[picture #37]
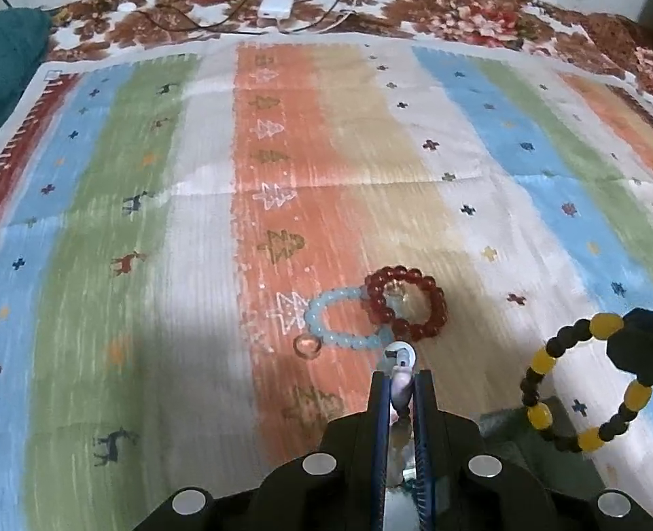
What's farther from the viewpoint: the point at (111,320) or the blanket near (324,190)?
The blanket near (324,190)

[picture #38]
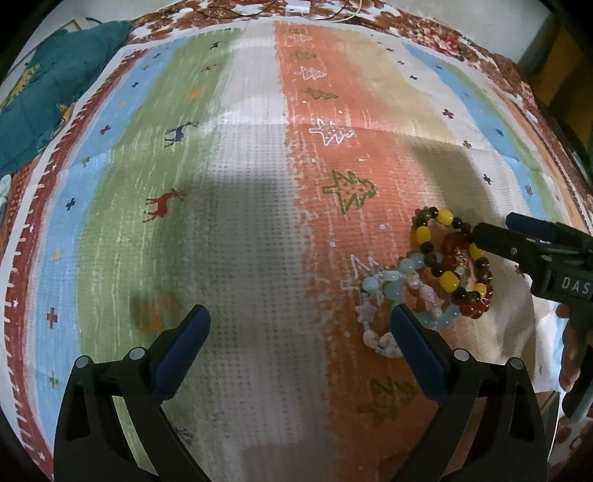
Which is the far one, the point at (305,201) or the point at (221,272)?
The point at (305,201)

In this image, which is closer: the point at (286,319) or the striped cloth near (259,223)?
The point at (286,319)

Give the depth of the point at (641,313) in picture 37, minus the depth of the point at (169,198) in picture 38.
-2.0 cm

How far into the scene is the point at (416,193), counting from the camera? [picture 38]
17.5 cm

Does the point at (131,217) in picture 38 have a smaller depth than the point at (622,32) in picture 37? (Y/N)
Y

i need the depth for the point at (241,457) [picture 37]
24.4 cm

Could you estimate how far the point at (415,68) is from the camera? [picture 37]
64.8 cm

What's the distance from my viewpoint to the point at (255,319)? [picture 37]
31.6 cm

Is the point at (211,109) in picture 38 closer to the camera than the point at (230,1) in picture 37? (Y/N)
Y

